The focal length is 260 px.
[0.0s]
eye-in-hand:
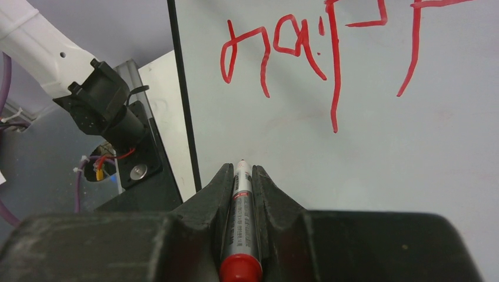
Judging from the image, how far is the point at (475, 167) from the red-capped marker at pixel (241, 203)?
162mm
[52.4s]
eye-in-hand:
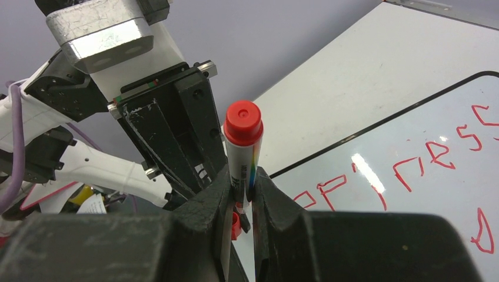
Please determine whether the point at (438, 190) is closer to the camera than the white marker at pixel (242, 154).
No
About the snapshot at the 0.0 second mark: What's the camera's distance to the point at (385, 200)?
188mm
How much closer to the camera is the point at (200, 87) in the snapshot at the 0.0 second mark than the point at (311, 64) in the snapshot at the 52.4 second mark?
537mm
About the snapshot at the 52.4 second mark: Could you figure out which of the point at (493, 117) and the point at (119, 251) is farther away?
The point at (493, 117)
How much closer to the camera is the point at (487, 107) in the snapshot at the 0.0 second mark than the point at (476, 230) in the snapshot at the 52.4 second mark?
149mm
